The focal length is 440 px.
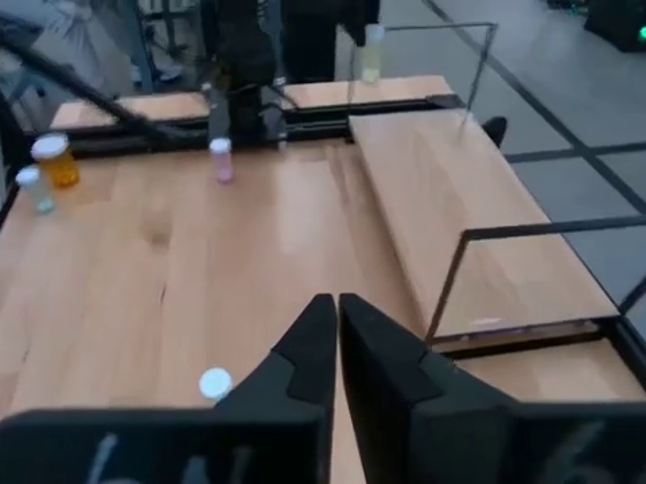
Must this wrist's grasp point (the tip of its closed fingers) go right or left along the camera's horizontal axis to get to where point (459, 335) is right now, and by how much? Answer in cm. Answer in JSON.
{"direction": "right", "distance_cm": 12.7}

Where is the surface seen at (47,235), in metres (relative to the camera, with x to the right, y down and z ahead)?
(-0.374, -0.008, 0.569)

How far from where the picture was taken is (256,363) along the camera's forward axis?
1.479ft

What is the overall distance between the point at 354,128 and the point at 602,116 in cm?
226.3

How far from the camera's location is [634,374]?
448 millimetres

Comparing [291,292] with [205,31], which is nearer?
[291,292]

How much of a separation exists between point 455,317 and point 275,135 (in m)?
0.417

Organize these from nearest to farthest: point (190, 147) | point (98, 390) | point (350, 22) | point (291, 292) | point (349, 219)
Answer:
point (98, 390) → point (350, 22) → point (291, 292) → point (349, 219) → point (190, 147)

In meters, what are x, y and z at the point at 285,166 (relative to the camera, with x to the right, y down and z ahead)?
(-0.059, -0.120, 0.681)

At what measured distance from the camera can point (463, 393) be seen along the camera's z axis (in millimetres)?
60

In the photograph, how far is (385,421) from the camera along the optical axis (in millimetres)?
76

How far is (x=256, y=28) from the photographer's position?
599mm

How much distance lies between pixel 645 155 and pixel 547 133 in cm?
43.8

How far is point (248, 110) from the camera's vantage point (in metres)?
0.679

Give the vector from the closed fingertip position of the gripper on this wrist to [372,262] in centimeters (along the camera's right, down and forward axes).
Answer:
(5.5, 0.8, 43.7)

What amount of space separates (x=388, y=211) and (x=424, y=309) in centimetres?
14.7

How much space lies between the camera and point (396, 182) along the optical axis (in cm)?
58.6

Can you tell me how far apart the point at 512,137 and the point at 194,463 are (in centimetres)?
241.9

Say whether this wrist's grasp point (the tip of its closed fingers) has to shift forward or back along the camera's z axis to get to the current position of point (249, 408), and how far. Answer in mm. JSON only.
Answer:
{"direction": "back", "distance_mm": 54}

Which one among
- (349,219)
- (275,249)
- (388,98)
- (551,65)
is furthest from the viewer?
(551,65)

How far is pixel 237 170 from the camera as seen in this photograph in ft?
2.202

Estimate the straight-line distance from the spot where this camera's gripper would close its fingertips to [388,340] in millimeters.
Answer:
30

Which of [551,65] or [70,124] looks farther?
[551,65]

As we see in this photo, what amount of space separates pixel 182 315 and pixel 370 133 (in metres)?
0.385

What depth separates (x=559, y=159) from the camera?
2080mm

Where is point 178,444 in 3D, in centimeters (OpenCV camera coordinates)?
(-1.2, 1.6, 3.5)
